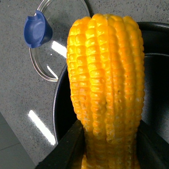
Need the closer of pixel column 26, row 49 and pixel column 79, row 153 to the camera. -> pixel column 79, row 153
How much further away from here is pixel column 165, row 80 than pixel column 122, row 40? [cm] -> 8.2 centimetres
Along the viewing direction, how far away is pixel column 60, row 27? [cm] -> 27.0 centimetres
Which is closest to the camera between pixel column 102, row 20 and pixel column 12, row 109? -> pixel column 102, row 20
